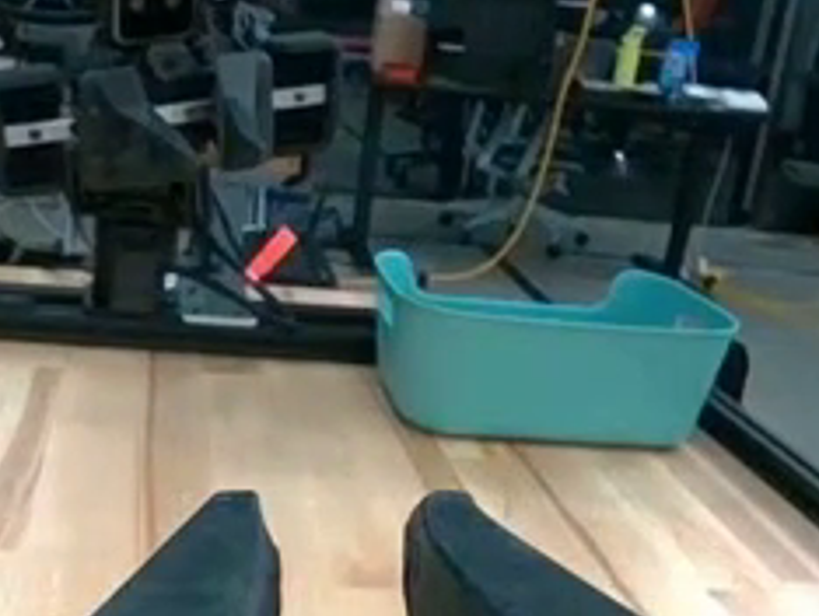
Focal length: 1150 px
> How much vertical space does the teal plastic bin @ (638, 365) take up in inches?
3.0 inches
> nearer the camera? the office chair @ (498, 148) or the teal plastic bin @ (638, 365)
the teal plastic bin
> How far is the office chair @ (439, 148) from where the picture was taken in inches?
165.9 inches
